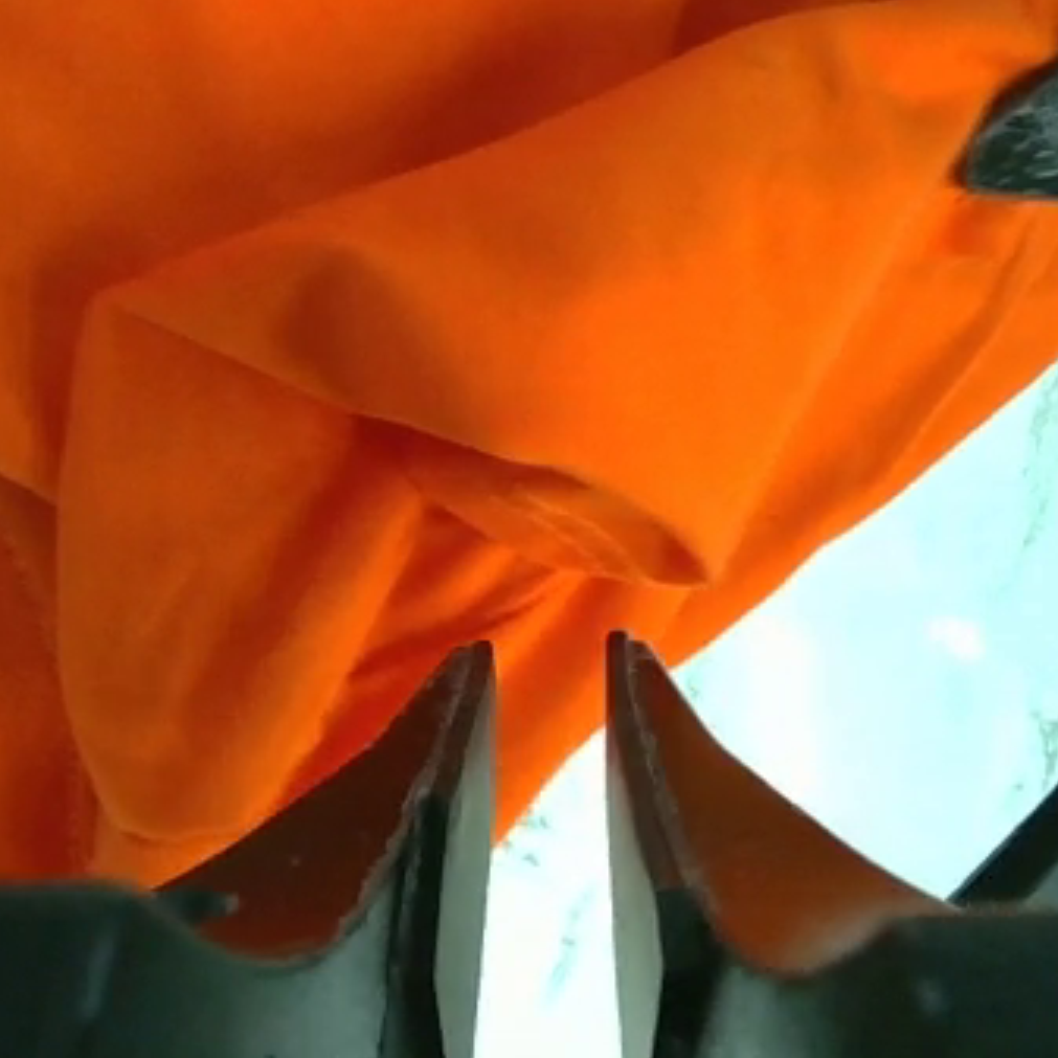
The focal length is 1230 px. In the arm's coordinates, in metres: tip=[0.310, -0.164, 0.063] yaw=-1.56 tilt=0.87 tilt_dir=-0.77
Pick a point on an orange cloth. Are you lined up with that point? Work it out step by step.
Orange cloth: pixel (284, 230)
Where the gripper would land, going straight down: (397, 598)
Offset right in the image: about -0.018 m
Offset up in the image: about 0.052 m
Image right, in the arm's axes = (cos(yaw), sin(yaw)) = (cos(-1.56), sin(-1.56)) = (0.011, -1.000)
Image up, in the arm's axes = (-sin(yaw), cos(yaw)) = (1.000, 0.011)
Move = offset right * image right + offset up * image up = -0.018 * (0.011, -1.000) + 0.052 * (1.000, 0.011) = (0.052, 0.019) m
Target = tip + move = (0.310, -0.164) + (0.052, 0.019) = (0.362, -0.145) m
Length of the move = sqrt(0.052^2 + 0.019^2) = 0.055 m
Lined up (within 0.02 m)? 0.055 >= 0.02, so no
